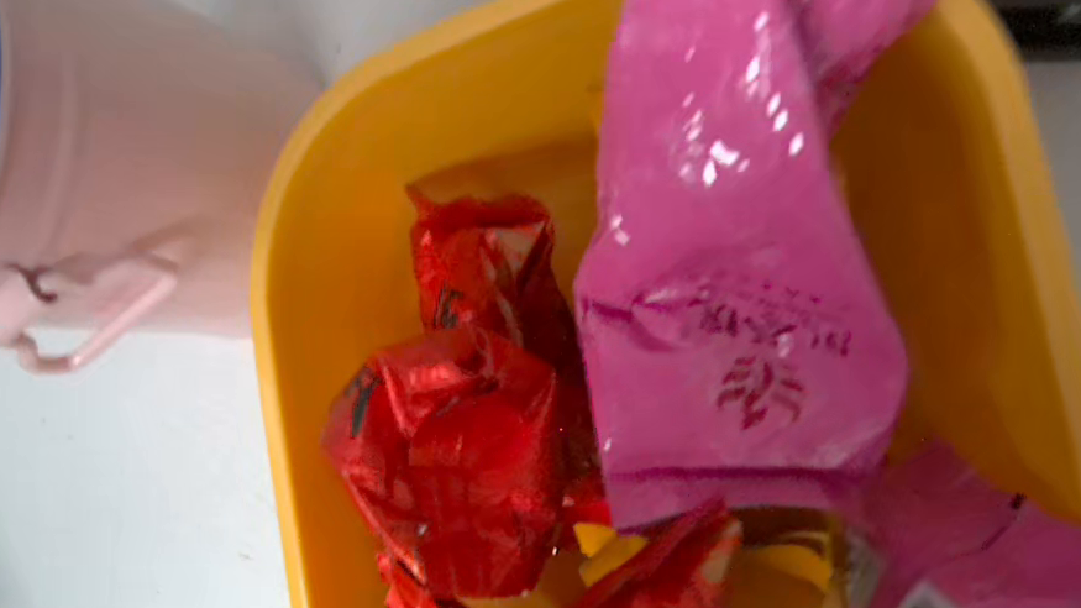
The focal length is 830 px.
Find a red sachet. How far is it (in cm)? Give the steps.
Location: (442, 443)
Endpoints: (336, 468), (559, 458)
Apparent size = sqrt((559 - 336)**2 + (468 - 458)**2) = 223 px
Real size ~ 4.3 cm
Distance from the camera = focal length * real size / apparent size = 830 * 4.3 / 223 = 16.0 cm
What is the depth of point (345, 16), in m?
0.258
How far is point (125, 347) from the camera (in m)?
0.295
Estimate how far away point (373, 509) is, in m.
0.153
